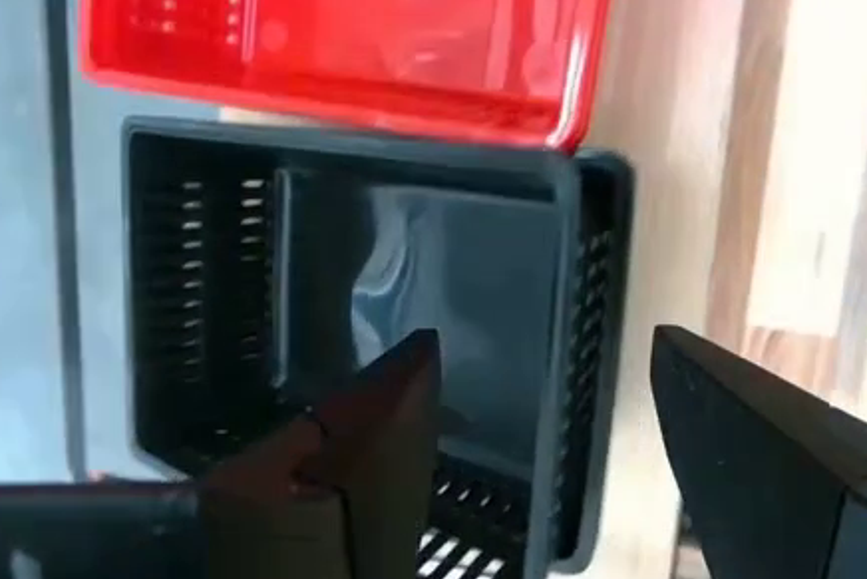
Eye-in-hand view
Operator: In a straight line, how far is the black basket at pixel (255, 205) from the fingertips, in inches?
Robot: That's about 6.4 in.
